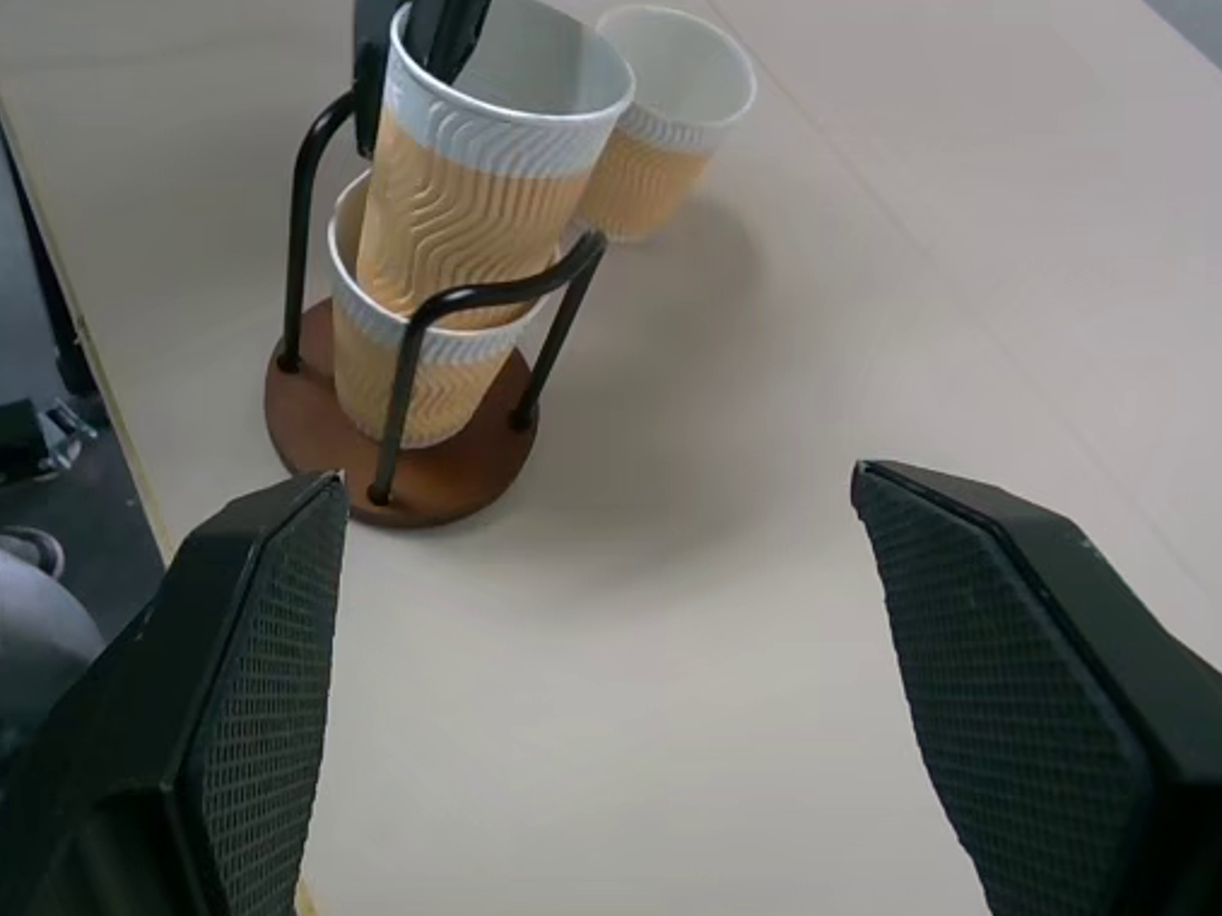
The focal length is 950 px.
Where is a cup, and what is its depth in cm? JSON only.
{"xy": [695, 83], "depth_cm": 40.9}
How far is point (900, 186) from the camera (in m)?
0.514
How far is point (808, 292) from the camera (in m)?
0.451
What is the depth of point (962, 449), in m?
0.425
